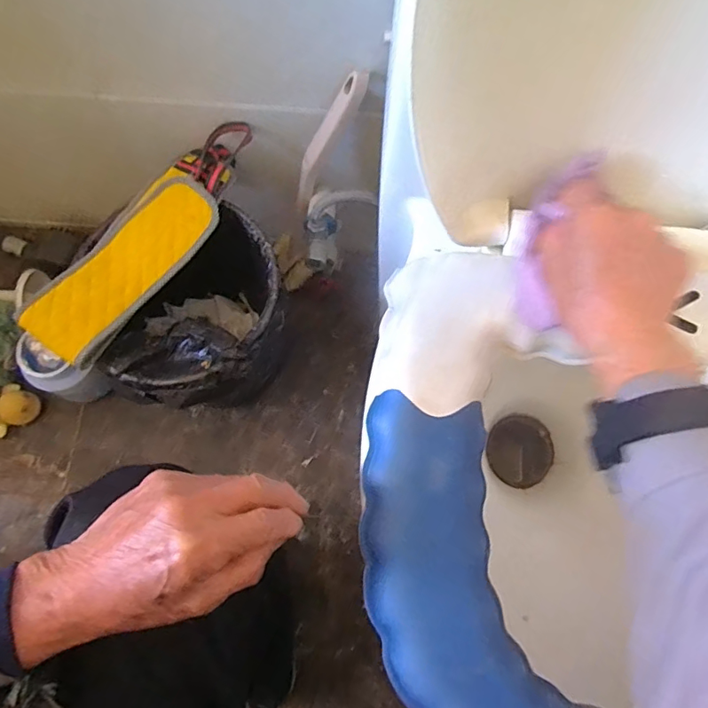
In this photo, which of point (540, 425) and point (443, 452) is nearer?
point (443, 452)

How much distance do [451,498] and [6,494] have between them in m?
0.73

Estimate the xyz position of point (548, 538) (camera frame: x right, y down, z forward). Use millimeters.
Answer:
(203, 193, 531)

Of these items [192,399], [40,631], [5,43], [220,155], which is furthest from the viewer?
[5,43]

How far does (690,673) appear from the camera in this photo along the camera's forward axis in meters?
0.22

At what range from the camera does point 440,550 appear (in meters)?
0.35

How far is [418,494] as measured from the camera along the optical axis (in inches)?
14.34

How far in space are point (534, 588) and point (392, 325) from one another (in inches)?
12.02

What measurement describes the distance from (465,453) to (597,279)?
0.501 feet

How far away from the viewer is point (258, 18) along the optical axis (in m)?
0.51

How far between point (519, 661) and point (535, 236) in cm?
30.4

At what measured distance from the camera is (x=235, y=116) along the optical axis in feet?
2.12

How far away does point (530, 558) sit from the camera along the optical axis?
0.52m

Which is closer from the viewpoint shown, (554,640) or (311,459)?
(554,640)

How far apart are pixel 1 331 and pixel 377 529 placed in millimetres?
659

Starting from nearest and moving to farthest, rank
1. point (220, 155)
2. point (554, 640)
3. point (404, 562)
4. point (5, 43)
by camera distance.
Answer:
point (404, 562) < point (554, 640) < point (220, 155) < point (5, 43)

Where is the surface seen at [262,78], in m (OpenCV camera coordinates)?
(-0.104, -0.312, 0.577)

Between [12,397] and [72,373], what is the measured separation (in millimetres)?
154

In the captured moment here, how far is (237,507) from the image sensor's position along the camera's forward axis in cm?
30.8

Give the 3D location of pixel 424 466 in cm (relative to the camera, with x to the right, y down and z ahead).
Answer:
(5.1, 8.1, 36.9)

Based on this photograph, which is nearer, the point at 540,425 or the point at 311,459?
the point at 540,425

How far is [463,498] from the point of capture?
1.220 feet

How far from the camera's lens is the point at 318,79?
21.78 inches
